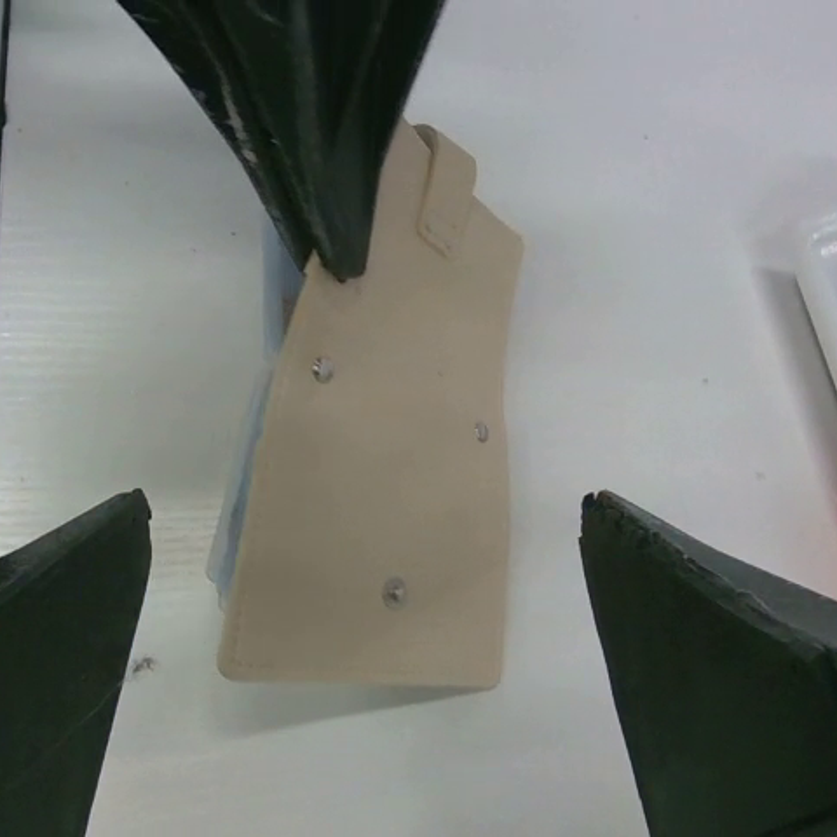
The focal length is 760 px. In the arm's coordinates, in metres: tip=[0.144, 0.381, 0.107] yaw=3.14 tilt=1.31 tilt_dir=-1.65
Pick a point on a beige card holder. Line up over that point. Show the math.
Beige card holder: at (367, 602)
Where the gripper would land: (315, 562)
Gap right in the picture ≈ 0.017 m
Gap up in the picture ≈ -0.007 m
Picture right, in the arm's axes = (cos(yaw), sin(yaw)) = (cos(3.14), sin(3.14)) = (-1.000, 0.002)
Picture up, in the arm's axes = (-sin(yaw), cos(yaw)) = (-0.002, -1.000)
Move = gap right × picture right + gap up × picture up = 0.017 × (-1.000, 0.002) + (-0.007) × (-0.002, -1.000) = (-0.017, 0.007) m
New position = tip + move = (0.144, 0.381) + (-0.017, 0.007) = (0.127, 0.388) m
Distance to move = √((-0.017)² + 0.007²) = 0.018 m
Lined up before moving (within 0.02 m)? 0.018 < 0.02, so yes
